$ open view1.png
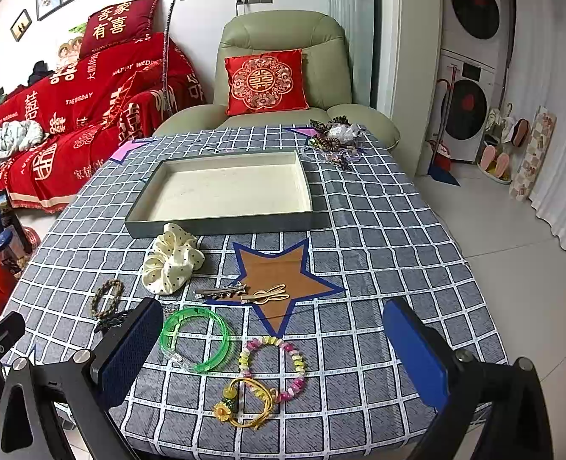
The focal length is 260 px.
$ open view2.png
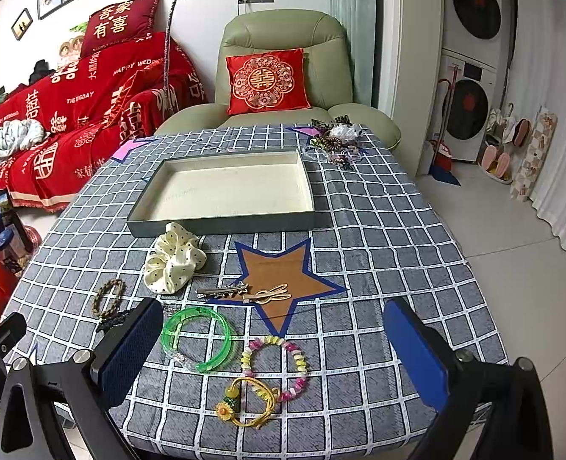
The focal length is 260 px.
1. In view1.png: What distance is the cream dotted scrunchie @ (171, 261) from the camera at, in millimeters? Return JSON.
{"estimate_mm": 297}
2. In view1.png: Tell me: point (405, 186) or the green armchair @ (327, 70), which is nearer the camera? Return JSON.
{"estimate": "point (405, 186)"}
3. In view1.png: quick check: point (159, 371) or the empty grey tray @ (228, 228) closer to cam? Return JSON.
{"estimate": "point (159, 371)"}
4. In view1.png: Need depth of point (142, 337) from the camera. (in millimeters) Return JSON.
{"estimate_mm": 83}
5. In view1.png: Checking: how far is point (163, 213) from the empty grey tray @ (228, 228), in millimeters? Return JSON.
{"estimate_mm": 135}
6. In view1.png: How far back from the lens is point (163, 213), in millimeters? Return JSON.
{"estimate_mm": 413}
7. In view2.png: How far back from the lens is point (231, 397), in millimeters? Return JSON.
{"estimate_mm": 207}
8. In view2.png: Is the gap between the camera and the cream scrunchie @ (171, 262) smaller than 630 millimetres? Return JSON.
{"estimate": true}
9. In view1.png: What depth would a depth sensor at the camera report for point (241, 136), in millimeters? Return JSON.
{"estimate_mm": 660}
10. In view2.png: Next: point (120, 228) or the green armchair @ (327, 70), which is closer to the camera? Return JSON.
{"estimate": "point (120, 228)"}
